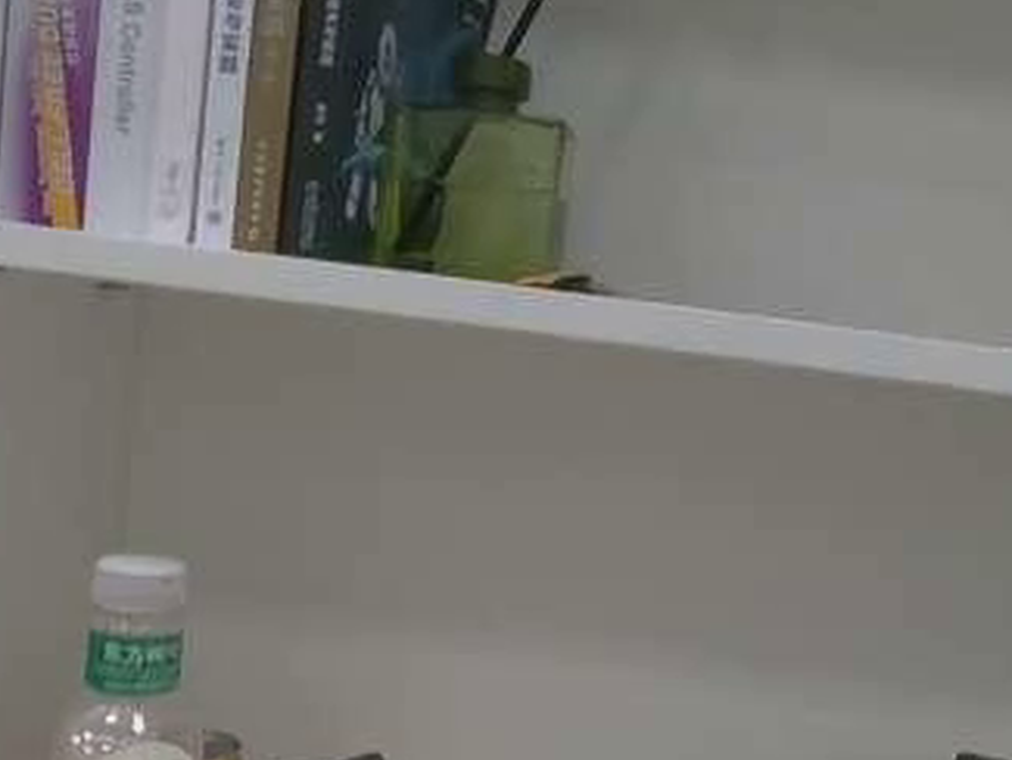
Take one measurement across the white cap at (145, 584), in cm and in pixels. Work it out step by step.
Real size ≈ 3.8 cm
Edges: (94, 584), (185, 584)
Apparent size = 185 - 94 = 91 px
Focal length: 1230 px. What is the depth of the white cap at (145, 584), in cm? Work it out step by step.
Distance = focal length · real size / apparent size = 1230 · 3.8 / 91 = 51.4 cm
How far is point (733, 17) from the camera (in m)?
0.723
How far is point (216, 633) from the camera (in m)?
0.770
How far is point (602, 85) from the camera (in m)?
0.730
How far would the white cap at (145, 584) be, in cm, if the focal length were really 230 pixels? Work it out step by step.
Distance = focal length · real size / apparent size = 230 · 3.8 / 91 = 9.6 cm
